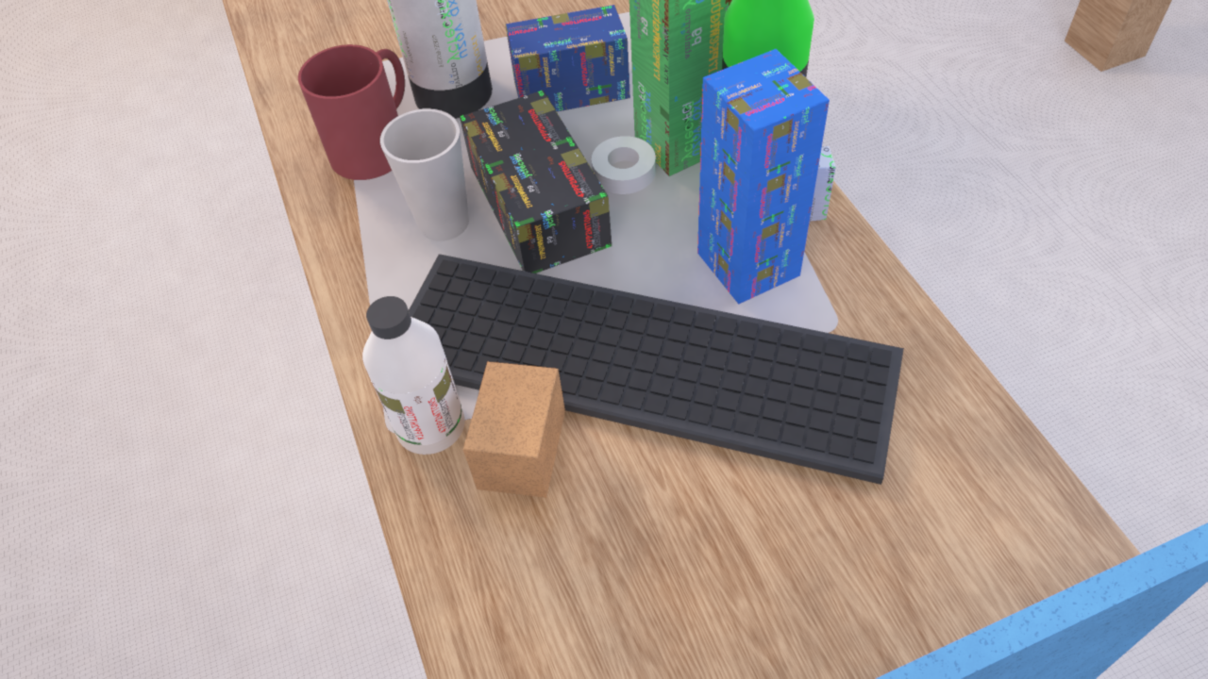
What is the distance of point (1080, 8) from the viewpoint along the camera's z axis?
2.237m

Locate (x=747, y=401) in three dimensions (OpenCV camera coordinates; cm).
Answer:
(11.9, 5.1, 78.8)

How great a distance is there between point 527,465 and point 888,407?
298 millimetres

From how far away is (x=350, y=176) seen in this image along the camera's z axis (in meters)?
0.995

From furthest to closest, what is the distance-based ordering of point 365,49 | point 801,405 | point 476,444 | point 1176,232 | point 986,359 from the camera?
point 1176,232, point 986,359, point 365,49, point 801,405, point 476,444

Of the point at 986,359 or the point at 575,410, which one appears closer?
the point at 575,410

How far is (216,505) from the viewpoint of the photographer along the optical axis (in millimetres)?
1697

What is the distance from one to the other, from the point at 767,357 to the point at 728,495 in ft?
0.420

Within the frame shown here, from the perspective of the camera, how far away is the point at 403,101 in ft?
3.506

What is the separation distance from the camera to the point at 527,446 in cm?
71.8

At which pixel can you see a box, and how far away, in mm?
(515, 429), 728 mm

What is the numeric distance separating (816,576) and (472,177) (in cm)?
53.1

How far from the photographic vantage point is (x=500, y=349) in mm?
834

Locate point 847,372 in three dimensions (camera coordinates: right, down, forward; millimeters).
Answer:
(204, 28, 799)

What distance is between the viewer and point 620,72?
3.340 ft

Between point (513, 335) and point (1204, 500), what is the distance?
1347 mm

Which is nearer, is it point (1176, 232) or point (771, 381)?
point (771, 381)

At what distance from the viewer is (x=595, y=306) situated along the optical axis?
0.859 m
